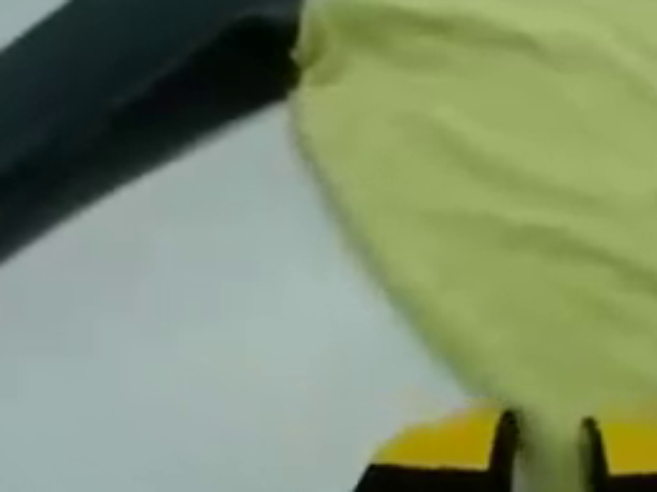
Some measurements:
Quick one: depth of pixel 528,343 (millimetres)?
128 mm
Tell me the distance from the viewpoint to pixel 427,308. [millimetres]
137 mm
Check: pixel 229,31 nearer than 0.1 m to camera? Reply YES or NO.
NO
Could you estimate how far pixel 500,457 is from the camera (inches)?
3.7 in
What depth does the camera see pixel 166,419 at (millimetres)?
134 mm
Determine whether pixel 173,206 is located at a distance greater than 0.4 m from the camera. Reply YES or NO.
NO
